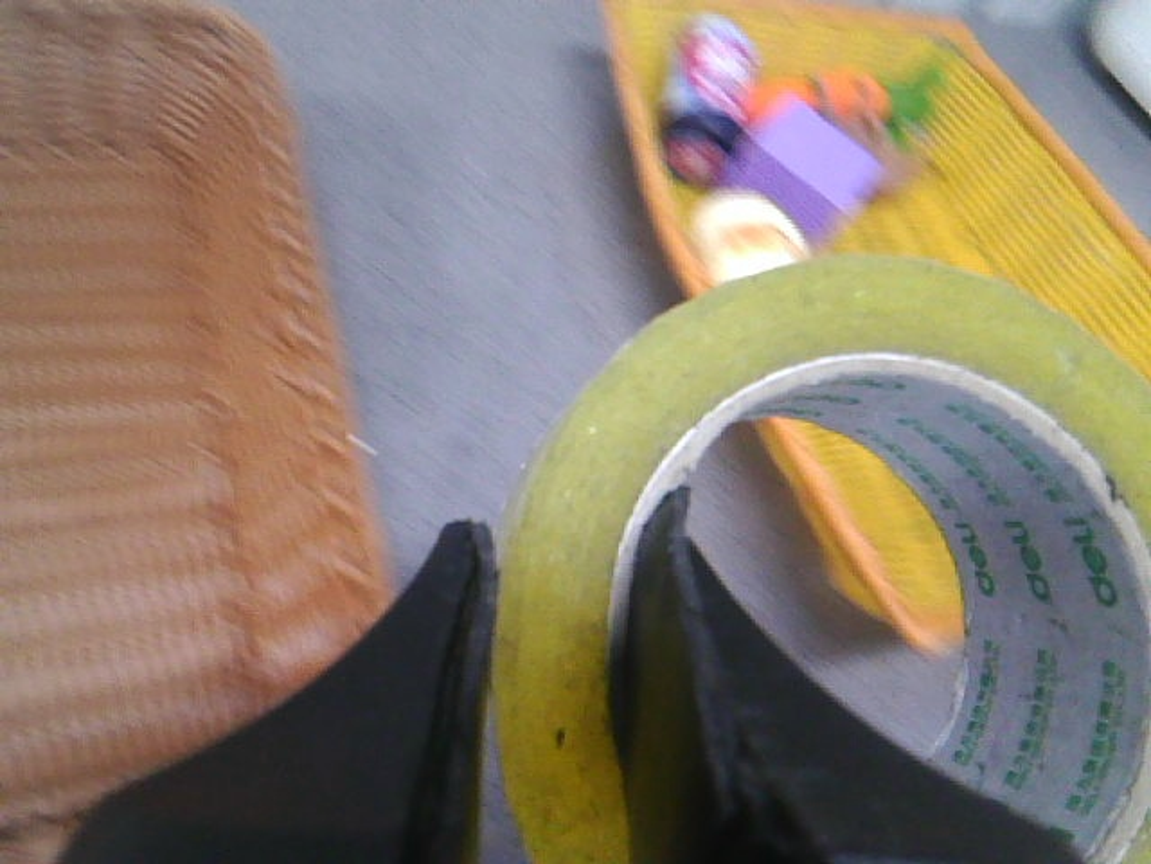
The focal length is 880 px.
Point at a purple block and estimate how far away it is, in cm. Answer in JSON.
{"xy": [797, 161], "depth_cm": 47.6}
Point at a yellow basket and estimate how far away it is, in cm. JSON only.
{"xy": [1004, 206], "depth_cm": 58.7}
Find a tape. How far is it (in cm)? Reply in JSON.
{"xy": [1004, 414], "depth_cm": 12.4}
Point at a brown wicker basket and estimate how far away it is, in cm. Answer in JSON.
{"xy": [189, 548], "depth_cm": 31.7}
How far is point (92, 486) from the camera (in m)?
0.319
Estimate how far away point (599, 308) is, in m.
0.466
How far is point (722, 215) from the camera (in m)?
0.433
